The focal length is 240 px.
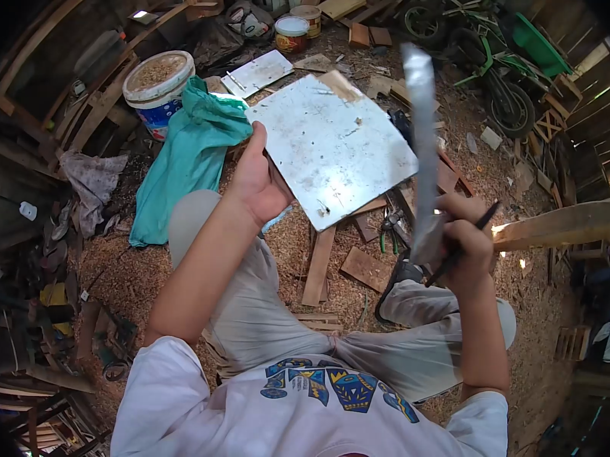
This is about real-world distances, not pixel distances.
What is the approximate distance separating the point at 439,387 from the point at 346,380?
9.18 inches

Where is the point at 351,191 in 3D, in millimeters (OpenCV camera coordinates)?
(59, -48, 293)

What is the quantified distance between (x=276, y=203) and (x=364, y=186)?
0.378 feet

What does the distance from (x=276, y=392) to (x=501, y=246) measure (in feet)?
3.083

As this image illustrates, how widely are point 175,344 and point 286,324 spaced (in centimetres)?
25.2

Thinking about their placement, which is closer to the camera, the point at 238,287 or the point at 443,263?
the point at 443,263

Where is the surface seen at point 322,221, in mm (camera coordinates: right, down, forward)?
(22, -8, 295)

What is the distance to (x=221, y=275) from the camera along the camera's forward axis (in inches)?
11.59

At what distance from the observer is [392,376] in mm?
382

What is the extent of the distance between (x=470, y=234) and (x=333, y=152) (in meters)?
0.202

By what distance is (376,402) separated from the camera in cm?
23.3

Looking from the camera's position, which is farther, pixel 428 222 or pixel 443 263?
pixel 443 263

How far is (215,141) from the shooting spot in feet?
2.226

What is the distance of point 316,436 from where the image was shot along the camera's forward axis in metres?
0.155

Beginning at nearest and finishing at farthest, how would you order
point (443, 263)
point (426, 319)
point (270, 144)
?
point (443, 263) → point (270, 144) → point (426, 319)

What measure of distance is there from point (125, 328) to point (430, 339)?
1.052 meters

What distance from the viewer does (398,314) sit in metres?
0.661

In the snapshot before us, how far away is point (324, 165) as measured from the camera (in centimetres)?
30.1

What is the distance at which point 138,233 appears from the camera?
0.711m

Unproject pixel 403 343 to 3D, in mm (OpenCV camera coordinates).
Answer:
(201, 235, 410)

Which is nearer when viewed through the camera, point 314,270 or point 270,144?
point 270,144

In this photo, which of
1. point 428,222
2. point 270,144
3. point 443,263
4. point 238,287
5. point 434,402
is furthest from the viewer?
point 434,402

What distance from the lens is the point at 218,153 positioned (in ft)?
2.340
